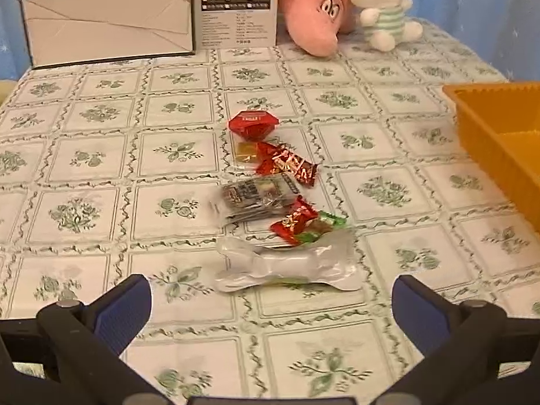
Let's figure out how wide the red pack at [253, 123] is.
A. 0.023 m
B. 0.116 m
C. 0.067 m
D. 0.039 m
D
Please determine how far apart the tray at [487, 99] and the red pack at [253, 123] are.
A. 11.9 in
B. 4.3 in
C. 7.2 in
A
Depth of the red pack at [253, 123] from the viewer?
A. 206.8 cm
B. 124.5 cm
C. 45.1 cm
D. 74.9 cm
C
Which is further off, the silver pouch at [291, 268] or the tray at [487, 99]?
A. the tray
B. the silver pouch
A
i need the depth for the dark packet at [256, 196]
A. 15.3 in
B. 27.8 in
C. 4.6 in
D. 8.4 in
A
